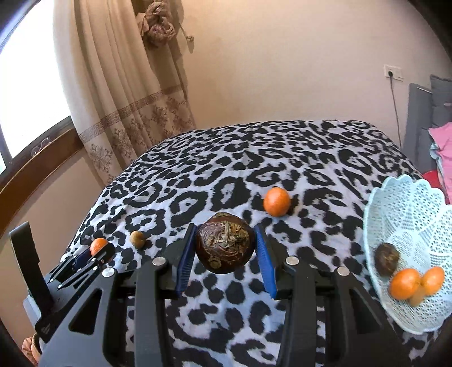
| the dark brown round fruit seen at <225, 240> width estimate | 3.8 centimetres |
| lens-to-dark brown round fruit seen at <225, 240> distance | 9.9 centimetres |
